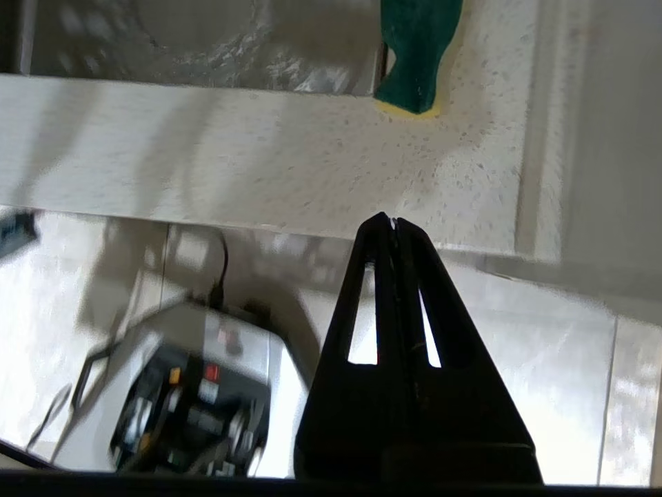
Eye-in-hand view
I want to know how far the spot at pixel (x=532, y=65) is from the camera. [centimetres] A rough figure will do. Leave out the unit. 30
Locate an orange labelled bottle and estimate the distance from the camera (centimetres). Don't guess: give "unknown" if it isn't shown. unknown
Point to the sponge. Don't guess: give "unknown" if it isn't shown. (x=417, y=47)
